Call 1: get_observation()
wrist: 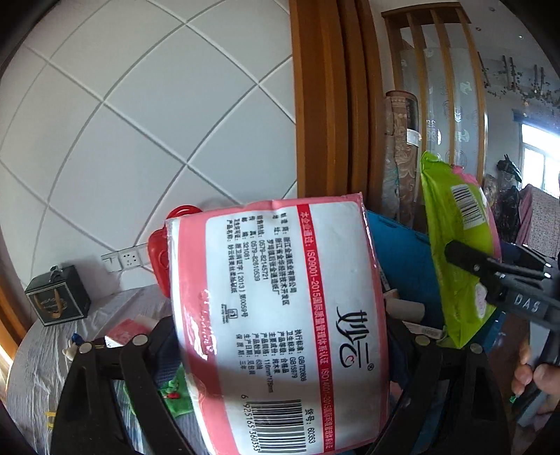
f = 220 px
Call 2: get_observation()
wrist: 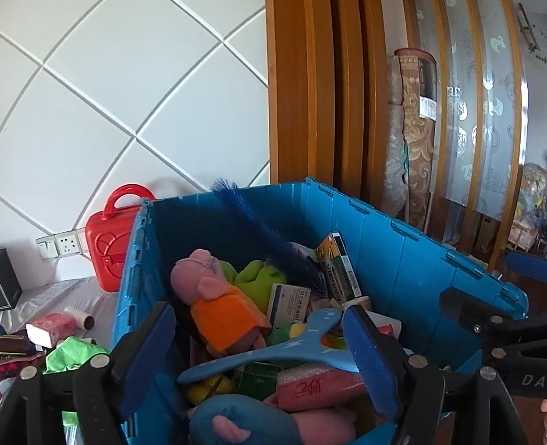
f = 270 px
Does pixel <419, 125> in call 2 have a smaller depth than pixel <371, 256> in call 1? no
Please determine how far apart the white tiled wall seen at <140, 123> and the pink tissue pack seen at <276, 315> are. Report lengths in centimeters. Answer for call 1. 75 cm
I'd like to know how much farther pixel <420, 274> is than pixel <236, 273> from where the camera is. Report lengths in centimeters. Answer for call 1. 30 cm
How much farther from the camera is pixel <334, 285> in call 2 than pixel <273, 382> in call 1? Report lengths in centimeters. 43 cm
